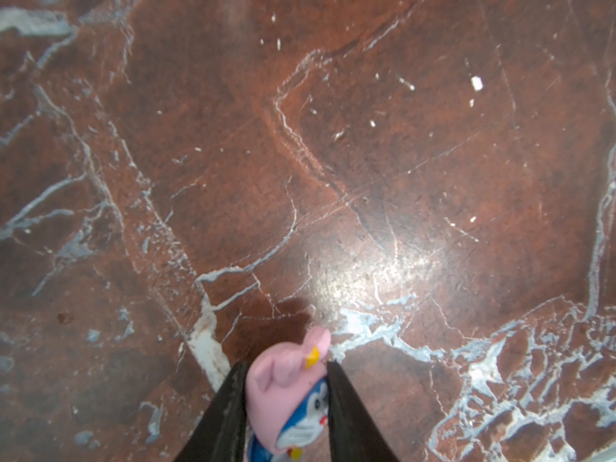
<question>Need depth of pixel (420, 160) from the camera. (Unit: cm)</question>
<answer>Approx. 10.4 cm</answer>
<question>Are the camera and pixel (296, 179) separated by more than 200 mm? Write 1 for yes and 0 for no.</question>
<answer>0</answer>
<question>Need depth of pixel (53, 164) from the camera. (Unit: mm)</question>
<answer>Approx. 77 mm</answer>
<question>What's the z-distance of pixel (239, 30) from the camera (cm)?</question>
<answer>Approx. 8.4 cm</answer>
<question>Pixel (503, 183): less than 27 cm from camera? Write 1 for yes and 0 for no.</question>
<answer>1</answer>
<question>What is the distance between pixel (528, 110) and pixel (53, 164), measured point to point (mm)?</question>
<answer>Approx. 175 mm</answer>
